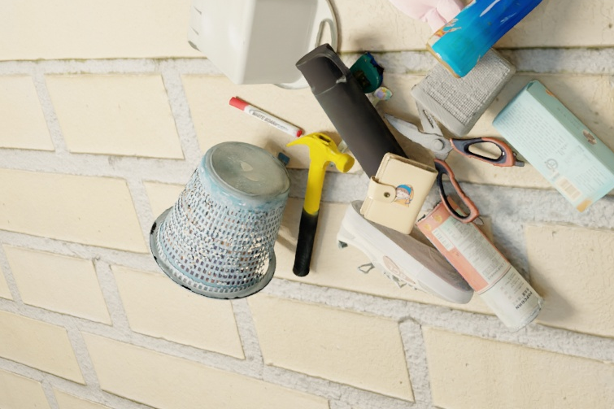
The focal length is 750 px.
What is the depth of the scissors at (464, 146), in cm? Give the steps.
Opposite edges: (386, 113), (470, 223)
True size parallel to the image plane ≈ 20.1 cm
Apparent size = √((470 - 386)² + (223 - 113)²) = 138 px
Distance = focal length × true size / apparent size = 750 × 20.1 / 138 = 109.2 cm
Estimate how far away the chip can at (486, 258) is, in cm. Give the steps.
Opposite edges: (431, 209), (531, 321)
True size parallel to the image plane ≈ 22.5 cm
Apparent size = √((531 - 431)² + (321 - 209)²) = 150 px
Distance = focal length × true size / apparent size = 750 × 22.5 / 150 = 112.5 cm
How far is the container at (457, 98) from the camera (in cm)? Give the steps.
Opposite edges: (495, 50), (437, 121)
True size parallel to the image plane ≈ 12.3 cm
Apparent size = √((495 - 437)² + (121 - 50)²) = 92 px
Distance = focal length × true size / apparent size = 750 × 12.3 / 92 = 100.3 cm
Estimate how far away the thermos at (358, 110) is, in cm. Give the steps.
Opposite edges: (310, 51), (381, 162)
True size parallel to the image plane ≈ 19.4 cm
Apparent size = √((381 - 310)² + (162 - 51)²) = 132 px
Distance = focal length × true size / apparent size = 750 × 19.4 / 132 = 110.2 cm
